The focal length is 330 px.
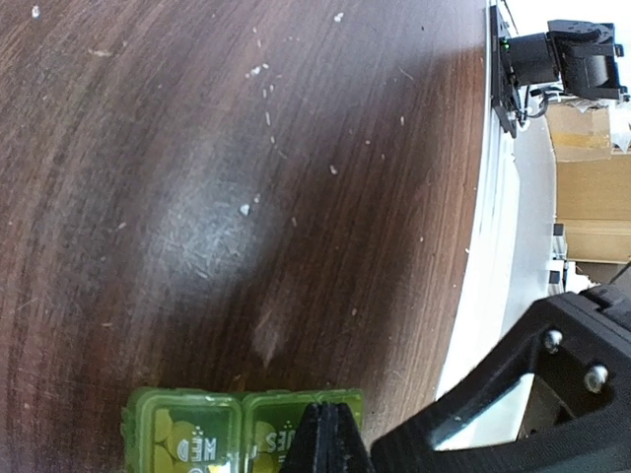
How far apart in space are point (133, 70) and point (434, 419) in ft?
0.43

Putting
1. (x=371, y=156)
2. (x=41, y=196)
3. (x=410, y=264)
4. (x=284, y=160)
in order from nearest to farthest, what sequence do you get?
(x=41, y=196)
(x=284, y=160)
(x=371, y=156)
(x=410, y=264)

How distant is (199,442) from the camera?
8.1cm

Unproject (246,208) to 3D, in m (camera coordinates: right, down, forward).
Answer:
(-0.025, -0.012, 0.105)

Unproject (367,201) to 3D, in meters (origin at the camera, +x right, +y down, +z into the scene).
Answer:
(0.019, -0.020, 0.147)

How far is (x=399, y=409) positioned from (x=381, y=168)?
5.45 inches

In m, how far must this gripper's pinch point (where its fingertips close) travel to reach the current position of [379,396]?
0.08

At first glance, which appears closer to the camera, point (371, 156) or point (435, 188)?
point (371, 156)

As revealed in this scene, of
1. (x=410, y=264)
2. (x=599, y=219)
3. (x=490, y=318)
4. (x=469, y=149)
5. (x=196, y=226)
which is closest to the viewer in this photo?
(x=196, y=226)

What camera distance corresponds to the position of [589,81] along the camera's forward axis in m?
0.24

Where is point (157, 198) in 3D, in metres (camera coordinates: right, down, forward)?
(-0.046, -0.013, 0.083)

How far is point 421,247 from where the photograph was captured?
18.4cm

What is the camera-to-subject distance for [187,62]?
0.09m

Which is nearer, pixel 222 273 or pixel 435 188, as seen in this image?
pixel 222 273

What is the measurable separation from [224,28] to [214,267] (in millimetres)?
80

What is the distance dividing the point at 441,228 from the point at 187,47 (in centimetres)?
17.3

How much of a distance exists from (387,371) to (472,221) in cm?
14.1

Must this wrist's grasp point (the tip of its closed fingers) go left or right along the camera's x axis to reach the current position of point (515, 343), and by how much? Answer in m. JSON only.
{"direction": "right", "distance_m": 0.060}

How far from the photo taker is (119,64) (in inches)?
2.79

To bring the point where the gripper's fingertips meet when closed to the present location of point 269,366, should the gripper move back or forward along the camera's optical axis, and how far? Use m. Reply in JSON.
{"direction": "forward", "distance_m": 0.020}

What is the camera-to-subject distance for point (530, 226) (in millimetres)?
419

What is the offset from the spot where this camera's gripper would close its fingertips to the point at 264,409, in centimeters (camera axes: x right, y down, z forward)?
(-2.0, -0.1, 0.3)

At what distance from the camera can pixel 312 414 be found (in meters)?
0.08

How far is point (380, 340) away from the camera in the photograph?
0.16 metres

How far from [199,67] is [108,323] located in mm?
80

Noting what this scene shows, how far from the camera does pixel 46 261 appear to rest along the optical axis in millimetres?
62

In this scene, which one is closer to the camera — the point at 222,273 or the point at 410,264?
the point at 222,273
